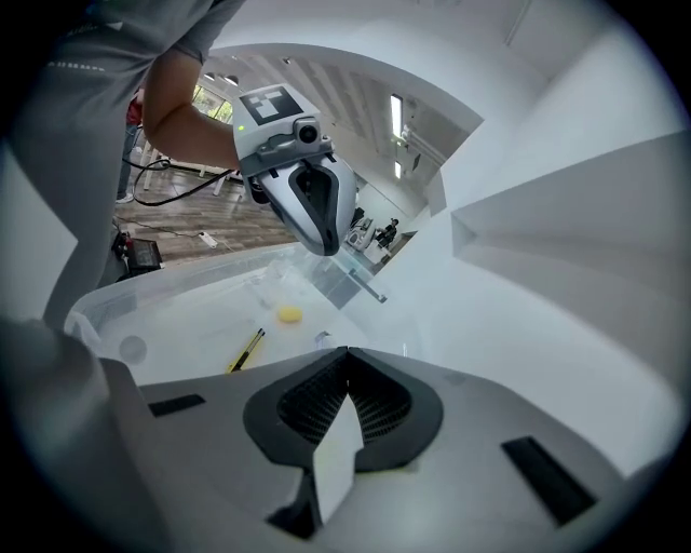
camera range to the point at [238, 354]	27 cm.
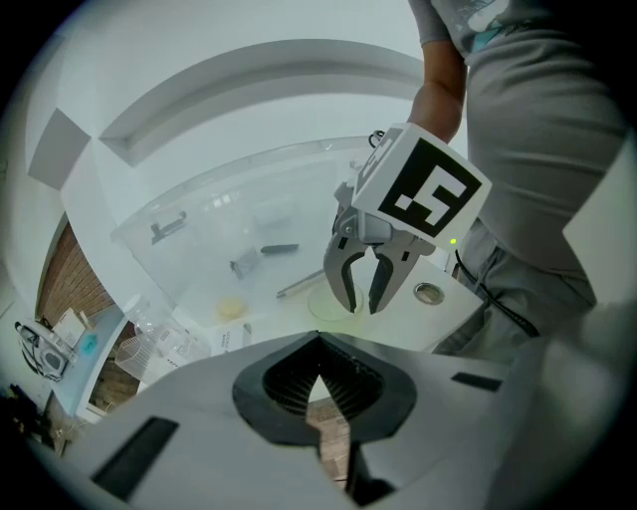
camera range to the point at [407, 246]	13 cm.
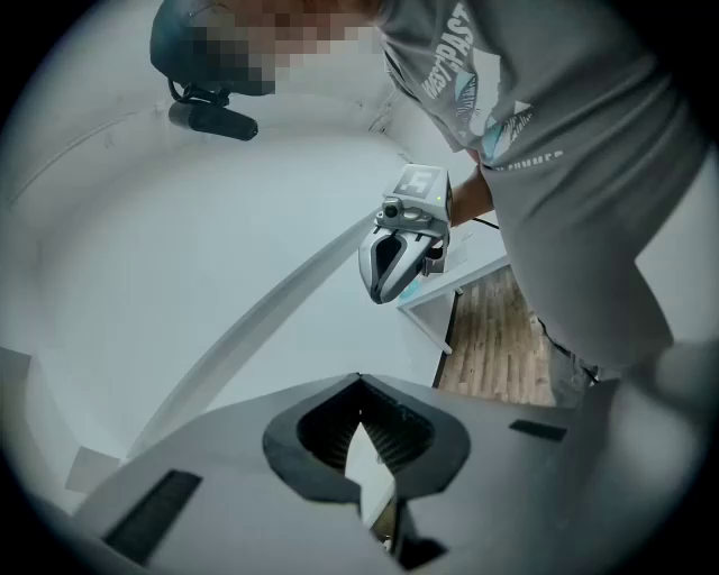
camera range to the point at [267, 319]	64 cm.
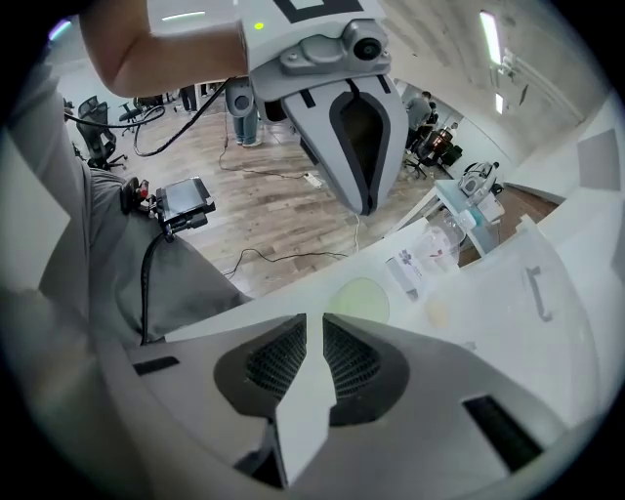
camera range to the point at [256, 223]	99 cm.
